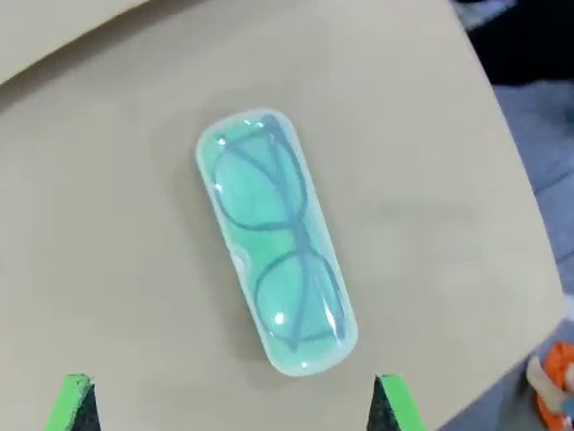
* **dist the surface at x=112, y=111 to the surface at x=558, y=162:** 64.4 inches.
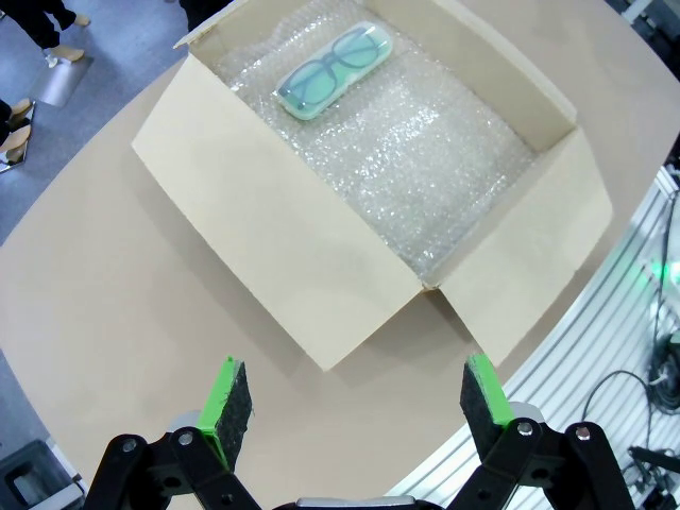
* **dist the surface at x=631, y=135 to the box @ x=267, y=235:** 22.3 inches.
